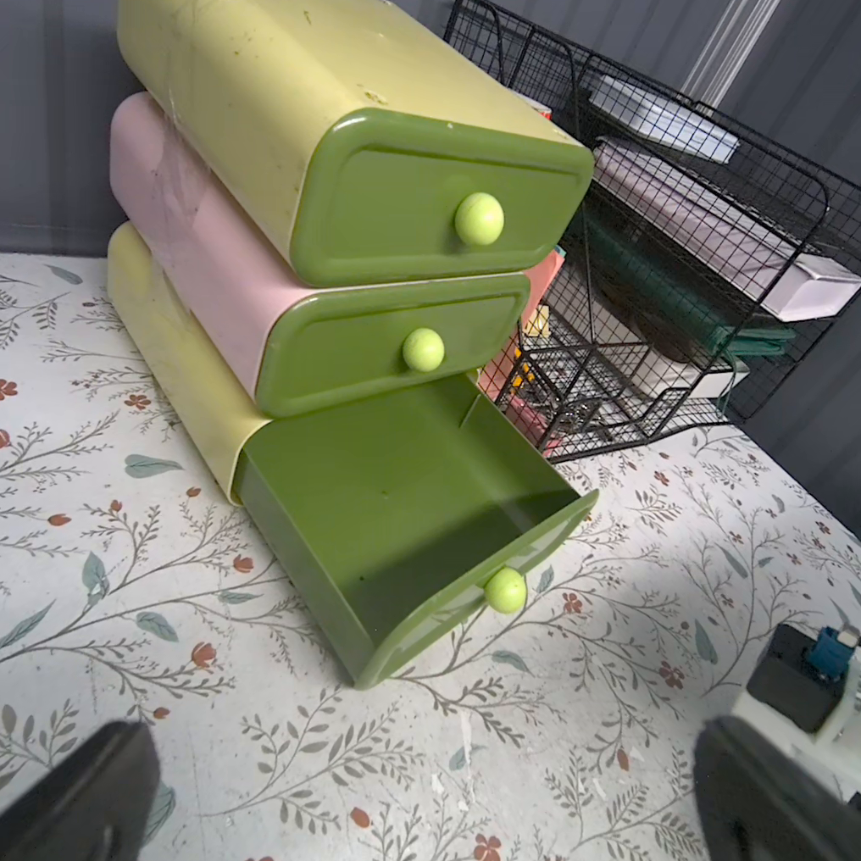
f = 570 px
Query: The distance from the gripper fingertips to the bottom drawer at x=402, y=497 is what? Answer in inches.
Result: 11.6 in
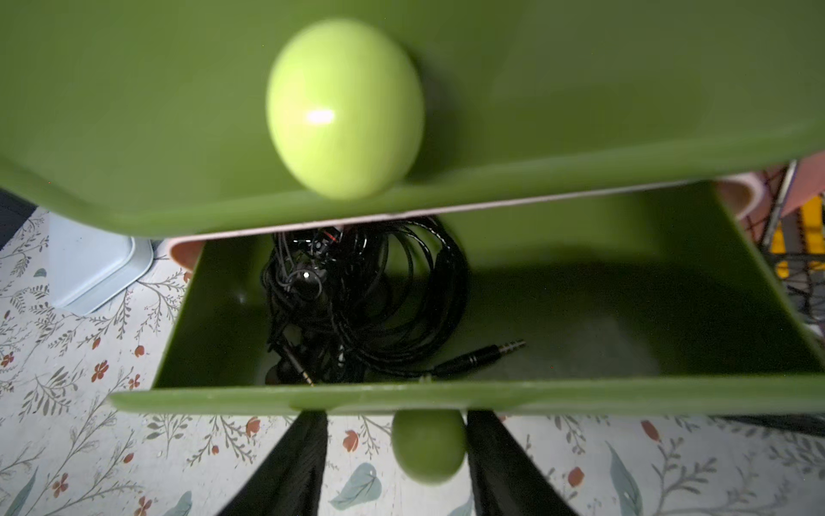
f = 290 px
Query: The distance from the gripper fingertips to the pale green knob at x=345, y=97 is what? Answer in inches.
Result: 3.5 in
